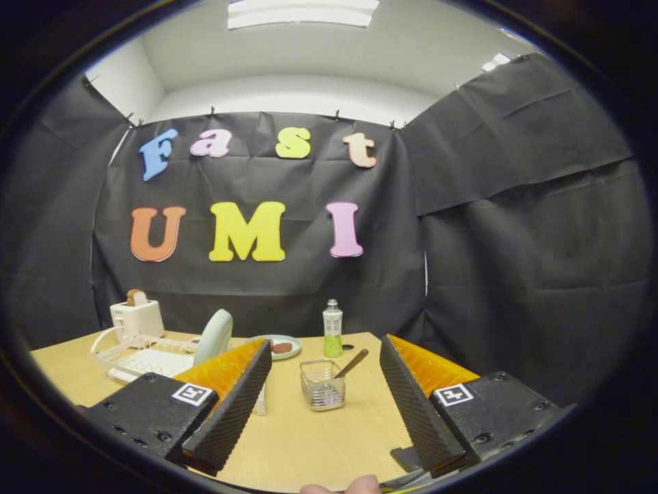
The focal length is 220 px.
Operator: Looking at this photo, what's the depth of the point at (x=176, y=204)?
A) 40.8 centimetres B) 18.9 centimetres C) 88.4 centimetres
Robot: C
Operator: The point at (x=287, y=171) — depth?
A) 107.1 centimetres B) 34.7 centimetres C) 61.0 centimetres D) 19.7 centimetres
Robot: A
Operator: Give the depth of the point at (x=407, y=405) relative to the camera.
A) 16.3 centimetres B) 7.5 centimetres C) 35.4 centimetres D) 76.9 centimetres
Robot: B
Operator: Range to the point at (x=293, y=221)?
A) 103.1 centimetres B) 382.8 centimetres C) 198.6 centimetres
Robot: A
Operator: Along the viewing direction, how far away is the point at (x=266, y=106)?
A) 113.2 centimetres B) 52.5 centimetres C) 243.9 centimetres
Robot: A
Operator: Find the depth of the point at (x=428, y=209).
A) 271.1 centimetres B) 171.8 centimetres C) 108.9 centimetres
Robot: C
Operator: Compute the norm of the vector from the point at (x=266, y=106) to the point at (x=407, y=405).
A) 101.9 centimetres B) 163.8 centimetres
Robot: B
